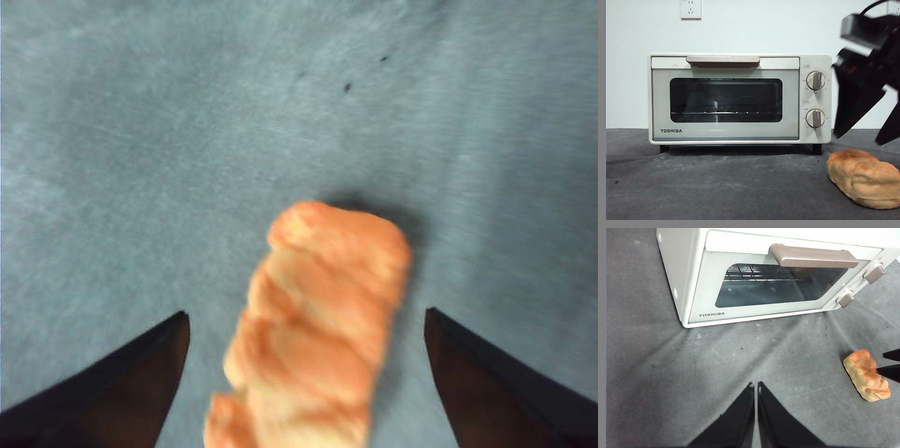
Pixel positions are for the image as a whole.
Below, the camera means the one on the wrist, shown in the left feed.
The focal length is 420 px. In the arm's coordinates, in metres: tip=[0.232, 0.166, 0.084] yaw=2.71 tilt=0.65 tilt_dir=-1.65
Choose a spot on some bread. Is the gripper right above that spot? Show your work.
Bread: pixel (313, 322)
Going straight down, the gripper lands at: (327, 324)
Offset right in the picture ≈ -0.006 m
Offset up in the picture ≈ 0.001 m
Picture right, in the arm's axes = (cos(yaw), sin(yaw)) = (cos(2.71), sin(2.71)) = (-0.908, 0.418)
Picture up, in the arm's axes = (-sin(yaw), cos(yaw)) = (-0.418, -0.908)
Move = offset right · picture right + offset up · picture up = -0.006 · (-0.908, 0.418) + 0.001 · (-0.418, -0.908) = (0.005, -0.003) m
Goal = tip + move = (0.232, 0.166) + (0.005, -0.003) = (0.237, 0.163) m
Distance to move = √(0.005² + (-0.003)²) = 0.006 m
Lined up (within 0.02 m)? 0.006 < 0.02, so yes
